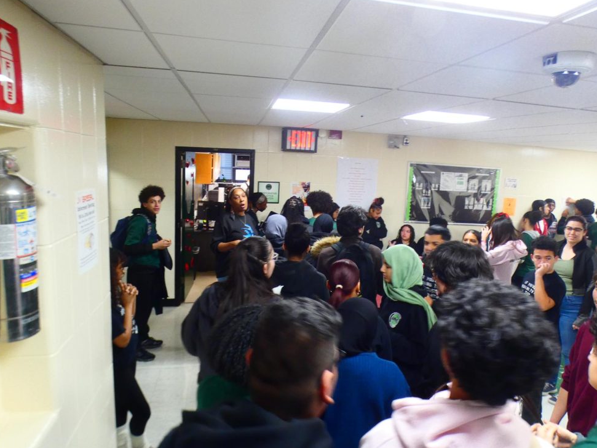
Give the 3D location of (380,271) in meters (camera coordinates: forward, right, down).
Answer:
(2.69, 0.62, 0.35)

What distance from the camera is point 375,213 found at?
4852 millimetres

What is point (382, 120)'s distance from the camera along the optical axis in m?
3.65

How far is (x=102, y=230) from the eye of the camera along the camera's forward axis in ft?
6.09

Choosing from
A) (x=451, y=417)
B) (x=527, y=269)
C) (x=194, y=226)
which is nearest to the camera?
(x=451, y=417)

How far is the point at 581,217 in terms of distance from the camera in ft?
9.08

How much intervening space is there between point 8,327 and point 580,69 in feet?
7.52

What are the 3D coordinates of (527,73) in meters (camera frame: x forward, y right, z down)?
(1.69, 1.13, -0.74)

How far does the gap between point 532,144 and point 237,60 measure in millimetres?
5116

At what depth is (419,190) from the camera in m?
5.21

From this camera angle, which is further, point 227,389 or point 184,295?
point 184,295

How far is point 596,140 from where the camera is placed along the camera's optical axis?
13.3ft

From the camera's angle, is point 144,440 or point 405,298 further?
point 144,440

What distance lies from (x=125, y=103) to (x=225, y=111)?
2.82ft

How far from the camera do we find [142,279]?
135 inches

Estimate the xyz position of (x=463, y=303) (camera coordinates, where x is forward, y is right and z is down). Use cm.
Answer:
(81, 38, 18)

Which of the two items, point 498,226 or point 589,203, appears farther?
point 589,203

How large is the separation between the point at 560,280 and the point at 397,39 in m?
2.08

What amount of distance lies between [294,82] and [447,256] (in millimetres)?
1379

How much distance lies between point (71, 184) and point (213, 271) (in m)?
5.10

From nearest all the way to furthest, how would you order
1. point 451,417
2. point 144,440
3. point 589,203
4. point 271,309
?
point 451,417
point 271,309
point 144,440
point 589,203

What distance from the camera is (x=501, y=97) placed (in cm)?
228

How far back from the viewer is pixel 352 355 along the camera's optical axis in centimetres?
130
